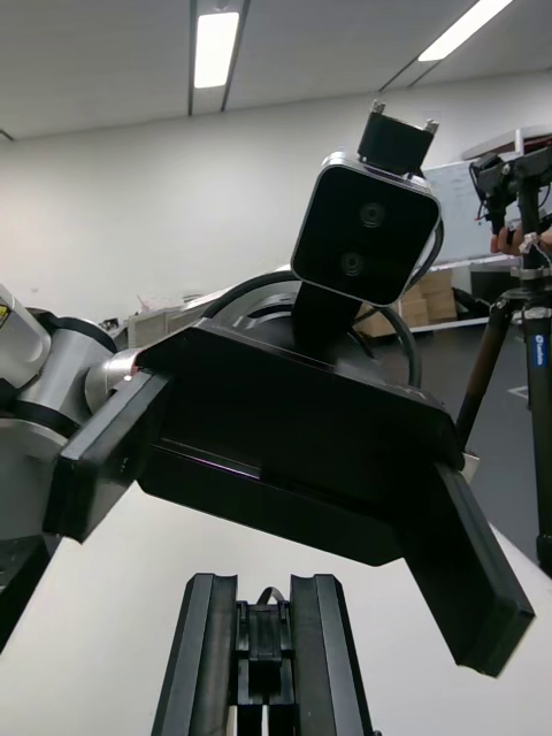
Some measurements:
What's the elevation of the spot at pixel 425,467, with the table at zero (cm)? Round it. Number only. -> 38
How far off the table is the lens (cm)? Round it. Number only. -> 45
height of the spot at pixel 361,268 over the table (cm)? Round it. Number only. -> 44
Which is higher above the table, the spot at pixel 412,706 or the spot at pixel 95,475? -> spot at pixel 95,475
